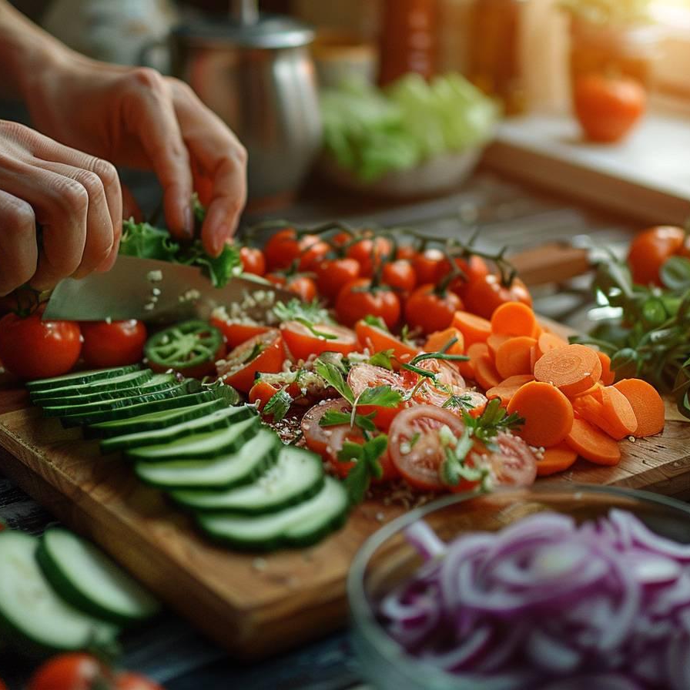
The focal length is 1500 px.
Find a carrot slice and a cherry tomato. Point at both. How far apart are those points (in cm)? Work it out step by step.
Carrot slice: pixel (542, 414), depth ~ 74.0 cm
Cherry tomato: pixel (37, 346), depth ~ 80.6 cm
Difference in the image plane ~ 26.5 cm
Depth difference = 80.6 - 74.0 = 6.6 cm
Total distance = sqrt(difference in the image plane**2 + depth difference**2) = sqrt(26.5**2 + 6.6**2) = 27.3 cm
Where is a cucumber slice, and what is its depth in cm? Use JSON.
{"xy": [137, 409], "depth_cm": 74.6}
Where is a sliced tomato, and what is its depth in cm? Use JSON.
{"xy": [422, 443], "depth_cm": 70.8}
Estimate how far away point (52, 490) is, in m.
0.725
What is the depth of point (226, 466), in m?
0.689
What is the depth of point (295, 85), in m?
1.154
